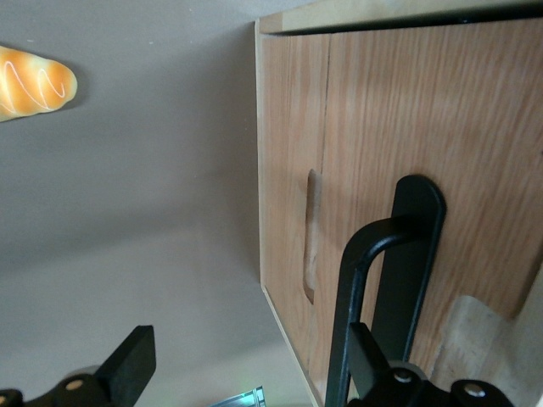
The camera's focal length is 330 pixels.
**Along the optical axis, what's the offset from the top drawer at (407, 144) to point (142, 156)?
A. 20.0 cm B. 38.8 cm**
A.

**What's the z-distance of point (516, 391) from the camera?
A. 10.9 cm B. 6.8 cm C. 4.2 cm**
A.

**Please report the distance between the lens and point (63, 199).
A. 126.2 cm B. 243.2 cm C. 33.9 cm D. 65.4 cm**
C.

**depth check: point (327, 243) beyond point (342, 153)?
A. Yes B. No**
A.

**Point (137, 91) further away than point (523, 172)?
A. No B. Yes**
B.

